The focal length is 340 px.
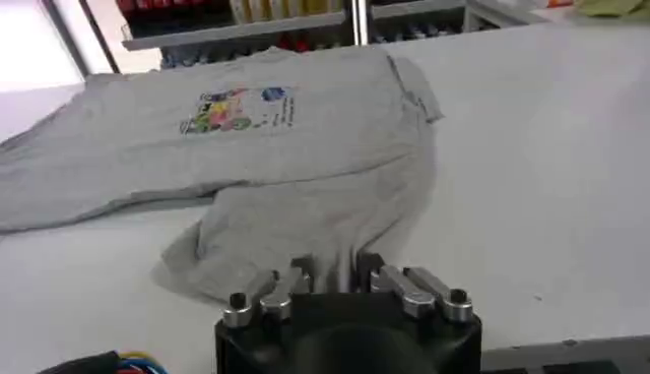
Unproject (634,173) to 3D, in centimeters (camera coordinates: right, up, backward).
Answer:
(23.2, 1.5, -25.2)

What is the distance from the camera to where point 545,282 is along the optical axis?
0.192 meters

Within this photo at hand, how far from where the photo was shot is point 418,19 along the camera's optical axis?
129.2 centimetres

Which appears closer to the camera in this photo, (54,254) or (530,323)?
(530,323)

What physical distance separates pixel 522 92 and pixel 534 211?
18.7 centimetres

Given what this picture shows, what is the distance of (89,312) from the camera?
0.214m

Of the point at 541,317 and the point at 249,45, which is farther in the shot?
the point at 249,45

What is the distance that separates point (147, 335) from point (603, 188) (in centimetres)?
32.4

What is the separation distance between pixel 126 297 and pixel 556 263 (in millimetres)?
273

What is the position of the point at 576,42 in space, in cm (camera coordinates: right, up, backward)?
(33.5, 20.4, -45.0)

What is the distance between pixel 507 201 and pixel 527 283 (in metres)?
0.069

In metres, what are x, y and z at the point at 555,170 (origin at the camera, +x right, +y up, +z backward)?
(0.178, 0.018, -0.262)

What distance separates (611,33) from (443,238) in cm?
46.9

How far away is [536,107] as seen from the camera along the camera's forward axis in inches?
13.20

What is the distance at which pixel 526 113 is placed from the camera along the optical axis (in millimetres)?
329

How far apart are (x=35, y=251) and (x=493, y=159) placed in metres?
0.377

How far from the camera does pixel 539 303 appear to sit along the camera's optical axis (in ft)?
0.603

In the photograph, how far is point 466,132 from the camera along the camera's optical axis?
31.5cm

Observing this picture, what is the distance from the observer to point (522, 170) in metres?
0.266

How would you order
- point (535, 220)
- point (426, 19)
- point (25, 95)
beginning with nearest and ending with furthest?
point (535, 220)
point (25, 95)
point (426, 19)

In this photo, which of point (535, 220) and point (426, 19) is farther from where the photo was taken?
point (426, 19)

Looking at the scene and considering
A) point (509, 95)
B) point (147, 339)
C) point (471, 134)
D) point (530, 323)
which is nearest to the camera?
point (530, 323)

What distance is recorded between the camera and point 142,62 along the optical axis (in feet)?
6.609
